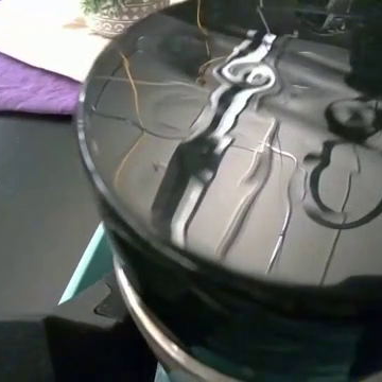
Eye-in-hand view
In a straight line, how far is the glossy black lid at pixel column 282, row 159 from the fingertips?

roughly 4 cm

